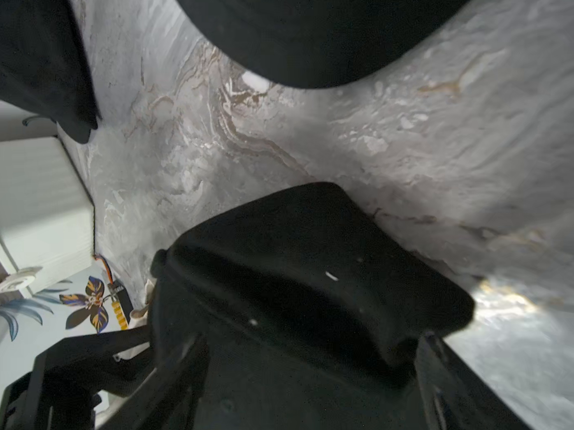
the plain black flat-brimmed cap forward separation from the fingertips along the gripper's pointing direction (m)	0.053
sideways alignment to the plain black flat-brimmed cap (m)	left by 0.001
